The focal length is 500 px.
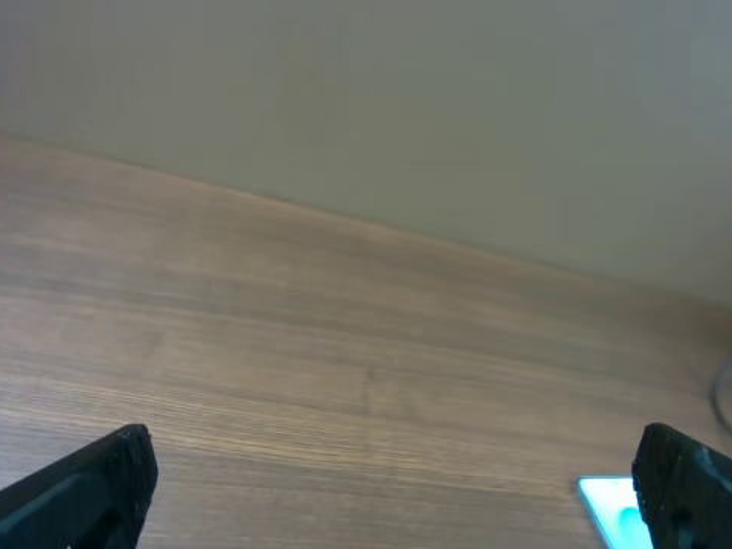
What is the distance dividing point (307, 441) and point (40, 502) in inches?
11.26

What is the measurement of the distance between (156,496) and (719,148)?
72.6 centimetres

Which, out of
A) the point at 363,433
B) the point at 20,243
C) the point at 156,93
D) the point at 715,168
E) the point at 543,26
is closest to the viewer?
the point at 363,433

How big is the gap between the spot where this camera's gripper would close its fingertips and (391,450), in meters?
0.28

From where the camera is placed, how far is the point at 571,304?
618 mm

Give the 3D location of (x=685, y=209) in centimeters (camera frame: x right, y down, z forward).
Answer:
(44.7, -9.1, 65.9)

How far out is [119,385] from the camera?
1.121 ft

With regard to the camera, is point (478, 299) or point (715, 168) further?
point (715, 168)

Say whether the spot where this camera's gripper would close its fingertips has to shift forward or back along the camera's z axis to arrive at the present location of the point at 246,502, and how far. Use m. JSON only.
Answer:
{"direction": "forward", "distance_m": 0.200}

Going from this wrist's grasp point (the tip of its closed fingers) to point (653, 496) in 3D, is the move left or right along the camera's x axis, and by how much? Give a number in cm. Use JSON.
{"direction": "right", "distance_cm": 4.7}

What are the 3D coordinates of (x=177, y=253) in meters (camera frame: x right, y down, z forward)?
(-0.178, -0.020, 0.483)

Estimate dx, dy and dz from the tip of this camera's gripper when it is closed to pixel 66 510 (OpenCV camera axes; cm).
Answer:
(-4.8, 0.0, -2.2)

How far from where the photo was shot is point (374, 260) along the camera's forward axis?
0.57 meters

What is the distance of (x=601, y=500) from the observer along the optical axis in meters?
0.35

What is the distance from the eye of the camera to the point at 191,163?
24.05 inches

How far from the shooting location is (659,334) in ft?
2.02

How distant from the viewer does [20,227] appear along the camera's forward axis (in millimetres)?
452

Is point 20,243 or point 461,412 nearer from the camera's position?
point 461,412

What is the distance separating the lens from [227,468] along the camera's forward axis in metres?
0.31

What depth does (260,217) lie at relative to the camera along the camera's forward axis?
0.59 metres

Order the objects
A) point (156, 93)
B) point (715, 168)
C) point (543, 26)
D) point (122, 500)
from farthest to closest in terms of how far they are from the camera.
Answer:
point (715, 168), point (156, 93), point (543, 26), point (122, 500)

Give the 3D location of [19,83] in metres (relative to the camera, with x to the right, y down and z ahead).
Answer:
(-0.374, -0.207, 0.557)

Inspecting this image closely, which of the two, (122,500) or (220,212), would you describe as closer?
(122,500)

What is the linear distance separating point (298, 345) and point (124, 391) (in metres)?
0.13

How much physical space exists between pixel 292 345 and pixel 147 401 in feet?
0.39

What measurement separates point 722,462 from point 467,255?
59.1 centimetres

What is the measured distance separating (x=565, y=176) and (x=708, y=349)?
298mm
